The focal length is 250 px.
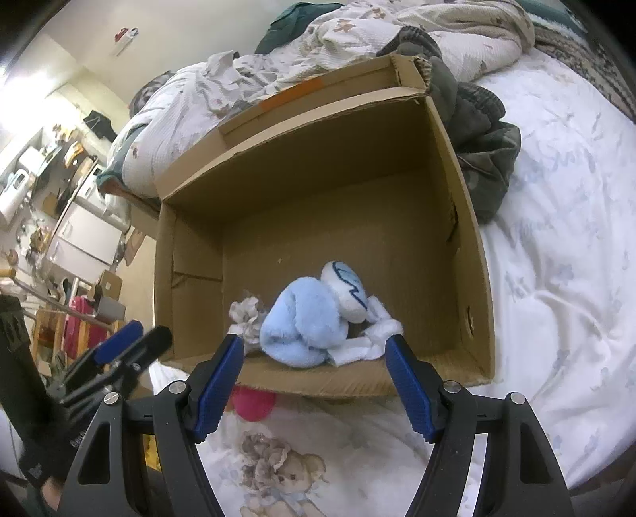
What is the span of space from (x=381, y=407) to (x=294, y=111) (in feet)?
1.242

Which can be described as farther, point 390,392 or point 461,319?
point 461,319

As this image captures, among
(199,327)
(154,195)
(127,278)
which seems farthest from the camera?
(127,278)

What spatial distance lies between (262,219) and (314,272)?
0.101 metres

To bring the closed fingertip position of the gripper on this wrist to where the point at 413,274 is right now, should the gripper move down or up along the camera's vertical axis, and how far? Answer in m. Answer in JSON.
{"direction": "up", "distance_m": 0.038}

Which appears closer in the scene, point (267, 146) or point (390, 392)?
point (390, 392)

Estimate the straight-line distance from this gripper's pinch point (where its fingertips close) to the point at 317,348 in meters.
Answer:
0.059

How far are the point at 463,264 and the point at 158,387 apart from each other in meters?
0.441

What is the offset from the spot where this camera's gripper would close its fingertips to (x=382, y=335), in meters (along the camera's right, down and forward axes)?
(0.053, 0.013, 0.062)

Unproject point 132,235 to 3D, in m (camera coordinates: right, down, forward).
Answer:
(-1.932, -0.426, 2.023)

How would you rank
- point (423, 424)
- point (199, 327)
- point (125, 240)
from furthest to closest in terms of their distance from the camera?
point (125, 240), point (199, 327), point (423, 424)

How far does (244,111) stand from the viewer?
1.003 feet

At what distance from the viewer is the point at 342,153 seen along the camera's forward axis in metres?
0.193

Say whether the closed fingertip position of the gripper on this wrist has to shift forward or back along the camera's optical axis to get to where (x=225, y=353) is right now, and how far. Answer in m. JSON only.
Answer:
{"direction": "back", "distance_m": 0.033}

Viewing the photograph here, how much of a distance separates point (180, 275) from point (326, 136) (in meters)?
0.212

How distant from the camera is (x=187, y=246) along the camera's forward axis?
264 mm

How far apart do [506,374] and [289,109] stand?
40.7cm

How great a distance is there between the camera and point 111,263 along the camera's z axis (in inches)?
75.75

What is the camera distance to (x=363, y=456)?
0.174m

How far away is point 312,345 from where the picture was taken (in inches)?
7.13

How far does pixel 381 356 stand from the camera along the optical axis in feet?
0.631

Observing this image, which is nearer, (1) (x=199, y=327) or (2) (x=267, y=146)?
(2) (x=267, y=146)

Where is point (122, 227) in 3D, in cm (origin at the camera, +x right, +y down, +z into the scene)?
(-223.1, -55.2, 212.6)

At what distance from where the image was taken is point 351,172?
225 mm

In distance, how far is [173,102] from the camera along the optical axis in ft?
1.509

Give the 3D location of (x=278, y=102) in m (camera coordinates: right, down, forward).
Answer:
(-0.055, -0.252, 0.289)

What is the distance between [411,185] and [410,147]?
0.154 ft
